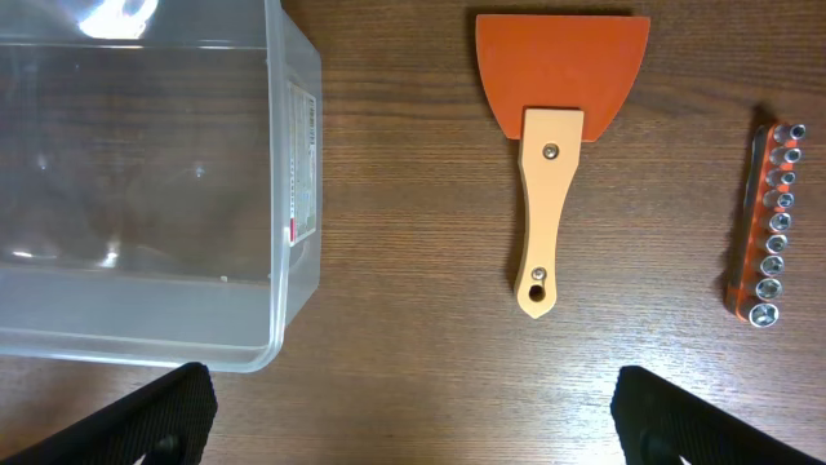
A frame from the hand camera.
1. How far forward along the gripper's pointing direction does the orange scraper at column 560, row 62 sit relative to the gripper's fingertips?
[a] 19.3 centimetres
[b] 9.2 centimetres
[a]
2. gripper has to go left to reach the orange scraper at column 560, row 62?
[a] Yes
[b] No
[b]
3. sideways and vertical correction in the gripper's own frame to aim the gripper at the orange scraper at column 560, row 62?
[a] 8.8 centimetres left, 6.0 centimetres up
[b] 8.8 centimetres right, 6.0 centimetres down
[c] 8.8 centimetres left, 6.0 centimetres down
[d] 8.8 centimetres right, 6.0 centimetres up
[d]
